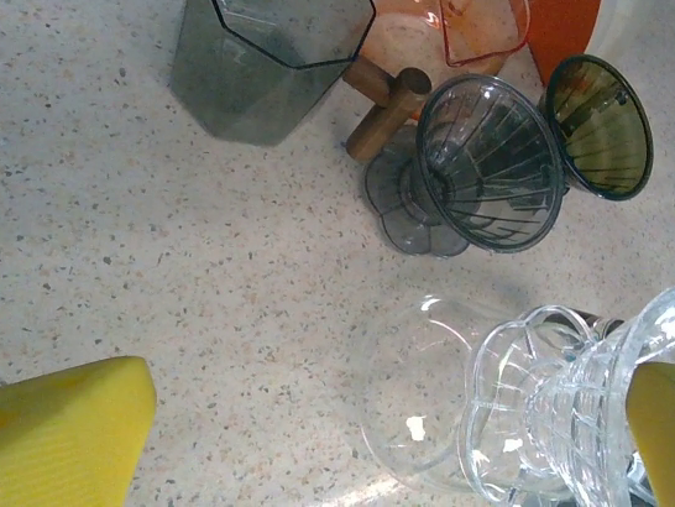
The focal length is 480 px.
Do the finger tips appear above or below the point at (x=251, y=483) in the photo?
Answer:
above
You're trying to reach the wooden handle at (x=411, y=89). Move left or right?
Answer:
right
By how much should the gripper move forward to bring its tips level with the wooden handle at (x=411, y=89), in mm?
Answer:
176 millimetres
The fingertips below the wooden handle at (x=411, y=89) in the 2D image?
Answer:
yes
